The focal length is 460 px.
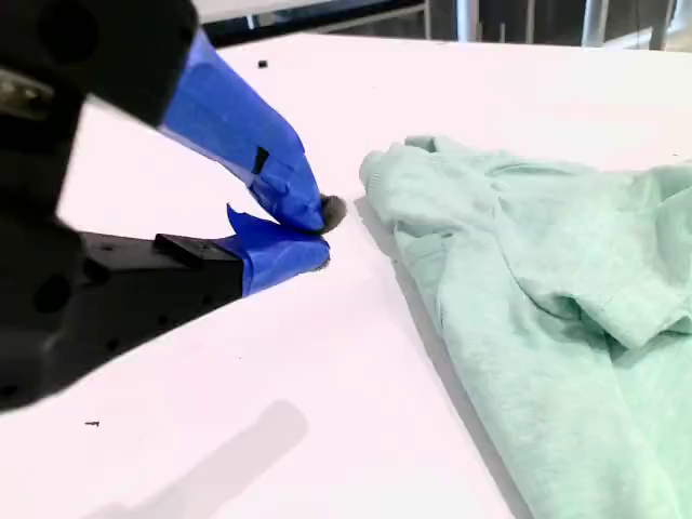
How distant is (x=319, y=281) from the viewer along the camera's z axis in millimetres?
203
